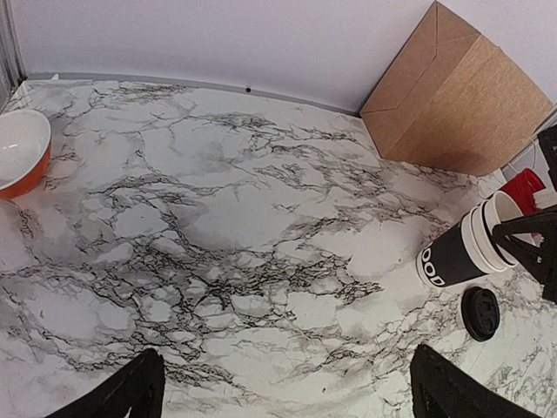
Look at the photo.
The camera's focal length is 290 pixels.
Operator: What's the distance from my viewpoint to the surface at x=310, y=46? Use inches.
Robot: 16.4 in
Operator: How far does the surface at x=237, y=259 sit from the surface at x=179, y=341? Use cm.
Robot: 10.4 cm
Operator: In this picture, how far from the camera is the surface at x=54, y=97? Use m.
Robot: 0.325 m
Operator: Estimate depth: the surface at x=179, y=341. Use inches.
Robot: 9.5 in
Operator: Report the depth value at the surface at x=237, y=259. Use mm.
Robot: 302 mm
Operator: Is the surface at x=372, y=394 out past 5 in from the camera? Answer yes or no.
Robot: yes
